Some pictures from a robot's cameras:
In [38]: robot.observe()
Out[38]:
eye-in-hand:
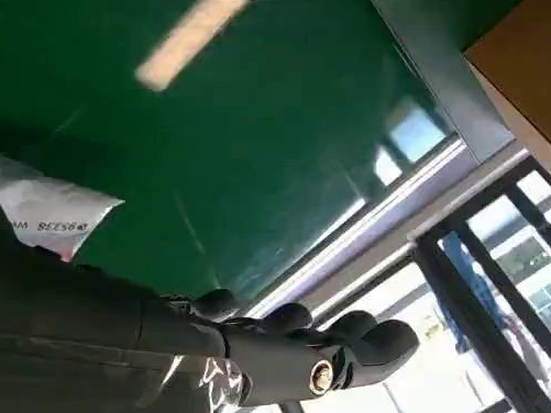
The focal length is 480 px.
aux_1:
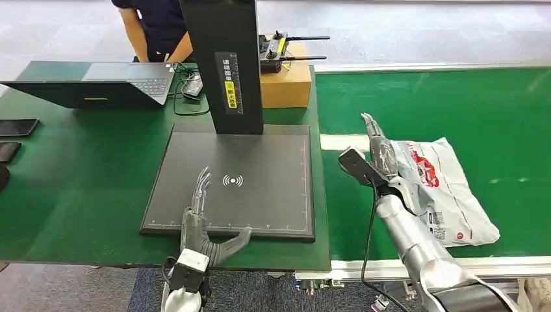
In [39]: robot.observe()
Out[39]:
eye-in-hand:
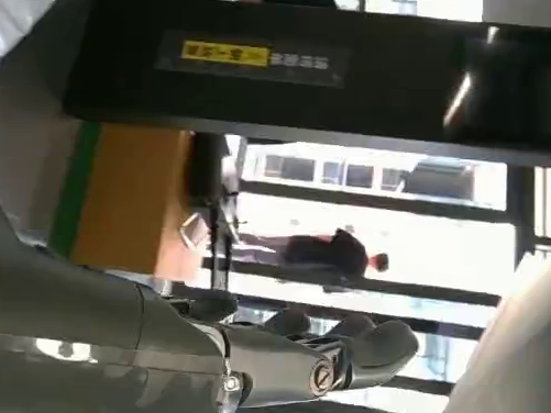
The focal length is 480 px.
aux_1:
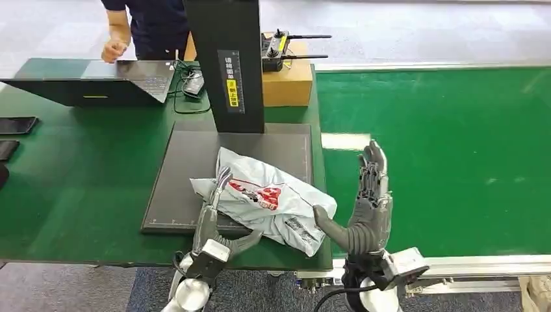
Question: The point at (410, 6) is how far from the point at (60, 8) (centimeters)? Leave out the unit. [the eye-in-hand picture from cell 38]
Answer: 21.9

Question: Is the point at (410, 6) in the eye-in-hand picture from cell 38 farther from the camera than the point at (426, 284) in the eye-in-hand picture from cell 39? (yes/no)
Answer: no

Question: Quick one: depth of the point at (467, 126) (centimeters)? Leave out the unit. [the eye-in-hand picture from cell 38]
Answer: 51.1

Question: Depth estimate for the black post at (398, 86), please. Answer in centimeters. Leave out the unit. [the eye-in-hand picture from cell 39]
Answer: 48.9

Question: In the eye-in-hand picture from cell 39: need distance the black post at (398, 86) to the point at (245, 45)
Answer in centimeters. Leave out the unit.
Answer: 17.0

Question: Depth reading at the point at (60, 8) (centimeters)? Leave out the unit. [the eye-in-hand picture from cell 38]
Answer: 23.2

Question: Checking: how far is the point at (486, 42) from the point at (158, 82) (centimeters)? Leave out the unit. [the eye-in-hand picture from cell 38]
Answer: 25.9

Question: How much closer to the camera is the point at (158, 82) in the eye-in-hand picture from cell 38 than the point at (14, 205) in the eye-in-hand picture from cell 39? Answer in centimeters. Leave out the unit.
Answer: 16.0

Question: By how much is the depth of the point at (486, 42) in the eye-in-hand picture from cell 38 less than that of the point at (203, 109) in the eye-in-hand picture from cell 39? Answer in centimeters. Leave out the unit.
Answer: 13.1

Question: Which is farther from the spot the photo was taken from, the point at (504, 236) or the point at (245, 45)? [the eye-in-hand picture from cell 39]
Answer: point at (504, 236)

